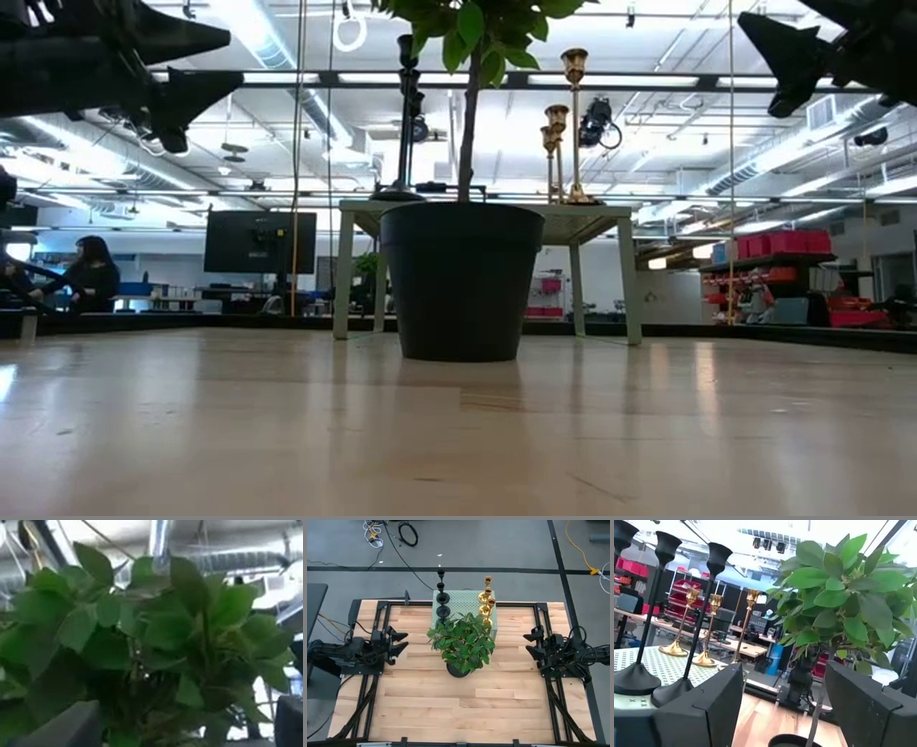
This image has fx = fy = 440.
Q: Work out how far the spot at pixel (x=211, y=563) is from the camera's viewpoint.
A: About 16.8 feet.
Q: Figure out whether the spot at pixel (x=220, y=536) or the spot at pixel (x=107, y=693) is nearer the camera.
A: The spot at pixel (x=107, y=693).
Q: Tell me the distance between the spot at pixel (x=273, y=555) and the spot at pixel (x=152, y=678).
A: About 16.5 feet.
